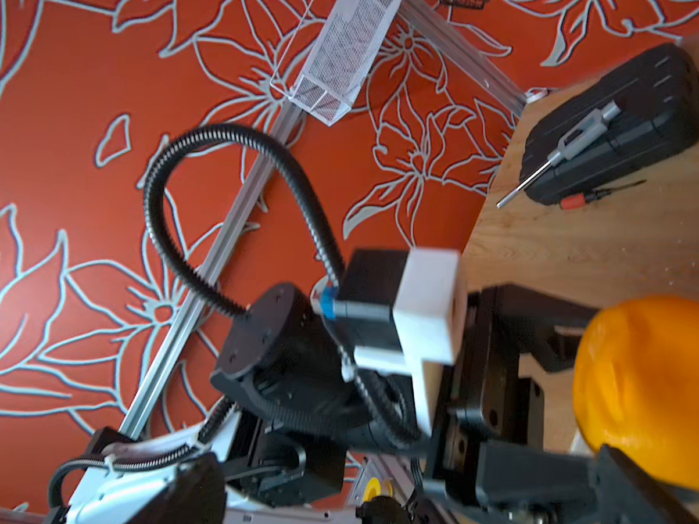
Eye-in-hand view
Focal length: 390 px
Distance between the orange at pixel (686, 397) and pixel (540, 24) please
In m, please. Approximately 0.716m.
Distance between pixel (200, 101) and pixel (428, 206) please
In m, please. Approximately 0.456m.
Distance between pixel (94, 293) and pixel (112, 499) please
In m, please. Approximately 0.399m.
